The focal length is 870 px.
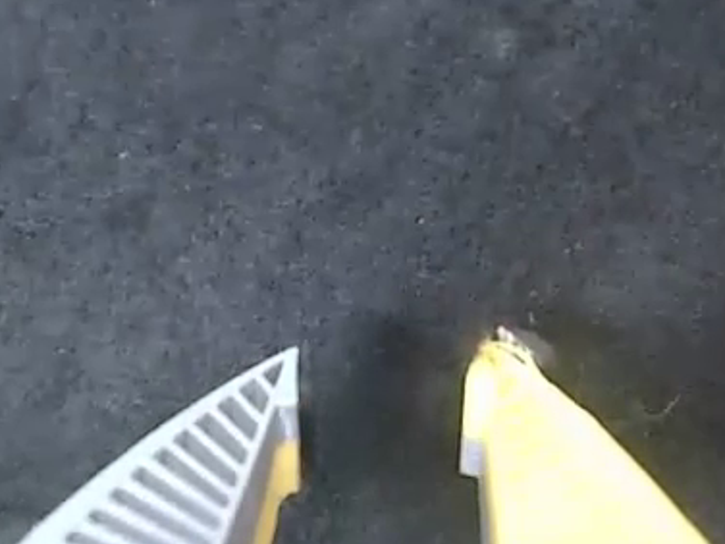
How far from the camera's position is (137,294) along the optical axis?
136 millimetres

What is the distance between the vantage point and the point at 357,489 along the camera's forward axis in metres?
0.136

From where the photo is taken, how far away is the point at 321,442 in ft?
0.446

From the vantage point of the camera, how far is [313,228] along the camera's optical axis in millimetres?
132

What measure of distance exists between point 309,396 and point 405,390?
0.58 inches

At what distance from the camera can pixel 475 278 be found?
0.131m

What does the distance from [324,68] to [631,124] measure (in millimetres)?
45

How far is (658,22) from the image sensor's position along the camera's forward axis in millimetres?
125

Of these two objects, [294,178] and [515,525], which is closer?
[515,525]

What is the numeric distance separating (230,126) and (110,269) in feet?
0.095

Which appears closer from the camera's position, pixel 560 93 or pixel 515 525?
pixel 515 525

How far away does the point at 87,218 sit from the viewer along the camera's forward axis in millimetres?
135

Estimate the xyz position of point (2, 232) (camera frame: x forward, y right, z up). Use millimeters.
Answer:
(136, -56, 6)

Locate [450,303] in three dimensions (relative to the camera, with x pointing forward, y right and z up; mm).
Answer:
(132, 13, -5)

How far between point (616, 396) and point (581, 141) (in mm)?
38

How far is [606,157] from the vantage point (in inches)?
5.02

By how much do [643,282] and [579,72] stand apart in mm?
32

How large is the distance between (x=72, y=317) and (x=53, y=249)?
11 mm

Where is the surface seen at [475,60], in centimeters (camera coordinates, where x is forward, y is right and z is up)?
(12.7, 1.6, 3.1)

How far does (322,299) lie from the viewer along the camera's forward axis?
0.133 metres

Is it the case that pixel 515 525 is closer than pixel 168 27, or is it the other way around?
pixel 515 525
